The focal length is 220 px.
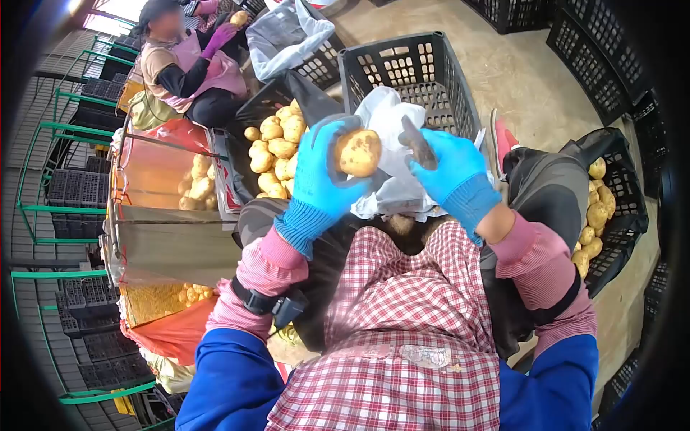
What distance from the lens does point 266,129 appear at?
75.5 centimetres

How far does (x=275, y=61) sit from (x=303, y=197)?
66.8 centimetres

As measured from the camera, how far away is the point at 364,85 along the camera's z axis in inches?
27.00

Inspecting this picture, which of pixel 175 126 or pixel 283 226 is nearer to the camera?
pixel 283 226

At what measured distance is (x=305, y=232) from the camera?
0.263 m

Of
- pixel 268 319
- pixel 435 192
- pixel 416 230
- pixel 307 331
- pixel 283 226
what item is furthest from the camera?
pixel 416 230

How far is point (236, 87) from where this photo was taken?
843 mm

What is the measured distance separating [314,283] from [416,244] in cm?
44.2

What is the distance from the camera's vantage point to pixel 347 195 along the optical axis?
269 millimetres

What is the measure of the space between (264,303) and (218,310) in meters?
0.085

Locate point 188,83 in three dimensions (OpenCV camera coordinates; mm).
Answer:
(-631, -540, 651)

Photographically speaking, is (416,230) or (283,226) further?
(416,230)

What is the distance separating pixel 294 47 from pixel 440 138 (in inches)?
26.05

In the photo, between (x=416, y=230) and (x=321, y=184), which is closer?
(x=321, y=184)

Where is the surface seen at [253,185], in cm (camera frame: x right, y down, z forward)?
(-29.6, -9.2, 73.0)

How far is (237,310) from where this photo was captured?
271 millimetres

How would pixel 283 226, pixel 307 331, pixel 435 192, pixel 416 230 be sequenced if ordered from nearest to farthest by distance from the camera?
pixel 435 192 < pixel 283 226 < pixel 307 331 < pixel 416 230

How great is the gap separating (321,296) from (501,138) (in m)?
0.687

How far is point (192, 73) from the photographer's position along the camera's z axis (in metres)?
0.635

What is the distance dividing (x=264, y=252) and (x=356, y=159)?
0.542 feet

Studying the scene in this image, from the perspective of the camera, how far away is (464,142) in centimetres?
21.3

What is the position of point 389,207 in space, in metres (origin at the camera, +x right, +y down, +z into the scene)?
(0.114, -0.010, 0.482)

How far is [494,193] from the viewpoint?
0.197 m
